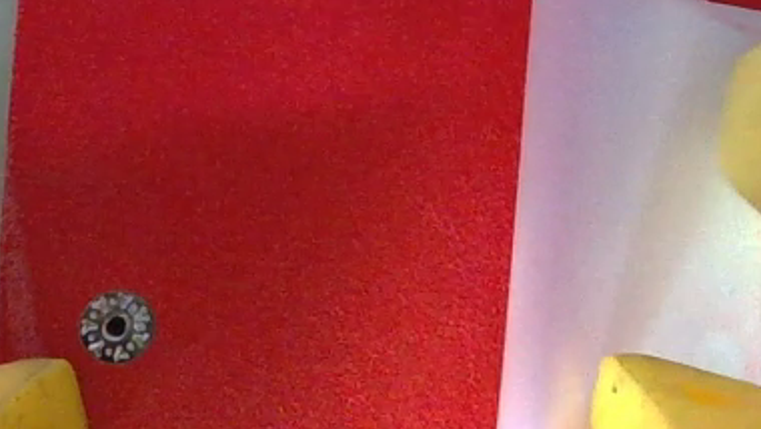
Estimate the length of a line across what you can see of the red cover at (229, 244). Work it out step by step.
True size ≈ 6.5 cm
Endpoints: (5, 213), (505, 282)
Apparent size = √((505 − 5)² + (282 − 213)²) = 505 px
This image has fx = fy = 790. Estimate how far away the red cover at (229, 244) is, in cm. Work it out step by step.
Distance = focal length × true size ÷ apparent size = 790 × 6.5 ÷ 505 = 10.2 cm
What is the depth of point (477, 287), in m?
0.105
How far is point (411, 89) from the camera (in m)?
0.107
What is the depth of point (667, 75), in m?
0.115
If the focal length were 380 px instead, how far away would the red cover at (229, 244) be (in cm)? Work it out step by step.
Distance = focal length × true size ÷ apparent size = 380 × 6.5 ÷ 505 = 4.9 cm
